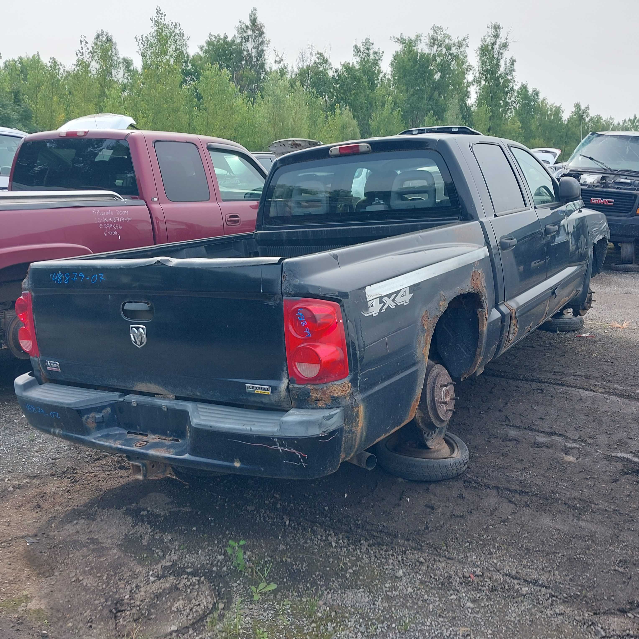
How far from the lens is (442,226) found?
382 centimetres

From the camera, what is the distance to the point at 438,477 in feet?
11.7

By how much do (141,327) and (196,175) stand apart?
12.7ft

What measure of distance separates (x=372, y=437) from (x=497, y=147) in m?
2.84

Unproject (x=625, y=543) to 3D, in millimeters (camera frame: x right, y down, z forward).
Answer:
(1430, 1049, 2961)

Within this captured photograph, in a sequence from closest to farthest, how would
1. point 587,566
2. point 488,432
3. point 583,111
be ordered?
point 587,566 → point 488,432 → point 583,111

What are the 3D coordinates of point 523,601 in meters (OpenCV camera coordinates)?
(0.84, 1.16, 2.60)

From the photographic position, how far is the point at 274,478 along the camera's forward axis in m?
3.33

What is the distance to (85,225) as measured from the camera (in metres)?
5.16

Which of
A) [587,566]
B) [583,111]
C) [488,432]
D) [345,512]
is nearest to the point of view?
[587,566]

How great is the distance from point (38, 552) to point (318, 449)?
153 cm

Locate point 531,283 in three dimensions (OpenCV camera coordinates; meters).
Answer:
(1.54, -0.26, 4.61)

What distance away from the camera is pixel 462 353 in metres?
3.88

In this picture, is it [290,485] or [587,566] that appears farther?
[290,485]

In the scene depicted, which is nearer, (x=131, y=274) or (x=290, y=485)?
(x=131, y=274)

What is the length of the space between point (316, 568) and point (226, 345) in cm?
109

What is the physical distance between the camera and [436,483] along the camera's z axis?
11.8 ft

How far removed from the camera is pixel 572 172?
1180 centimetres

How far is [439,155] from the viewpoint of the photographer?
4074 millimetres

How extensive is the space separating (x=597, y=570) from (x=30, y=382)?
2.94 metres

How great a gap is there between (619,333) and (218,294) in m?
5.44

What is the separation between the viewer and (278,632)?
8.10 feet

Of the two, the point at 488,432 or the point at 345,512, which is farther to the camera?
the point at 488,432
